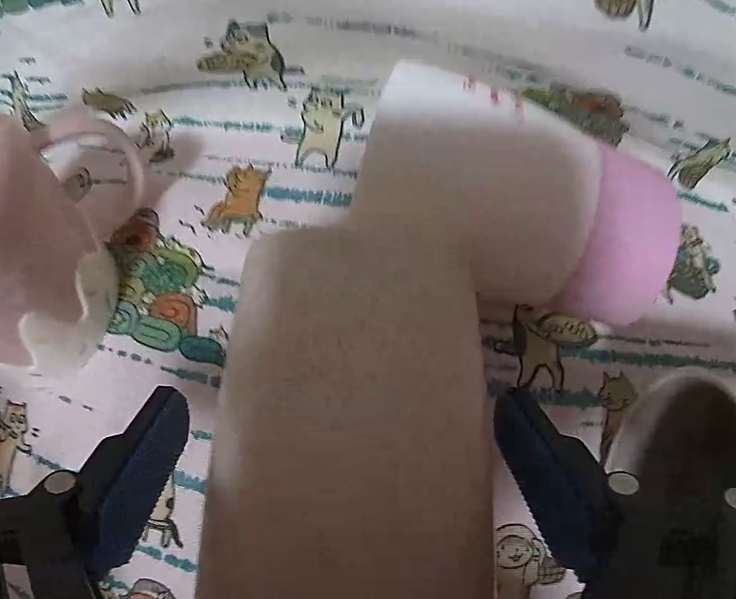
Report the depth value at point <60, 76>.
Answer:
About 16.7cm
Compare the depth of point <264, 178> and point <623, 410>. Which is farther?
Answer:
Point <264, 178>
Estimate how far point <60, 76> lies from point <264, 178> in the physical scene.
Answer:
About 12.8cm
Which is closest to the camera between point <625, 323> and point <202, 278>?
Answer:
Point <625, 323>
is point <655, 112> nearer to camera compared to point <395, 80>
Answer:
No
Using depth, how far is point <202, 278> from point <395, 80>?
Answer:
About 11.2cm
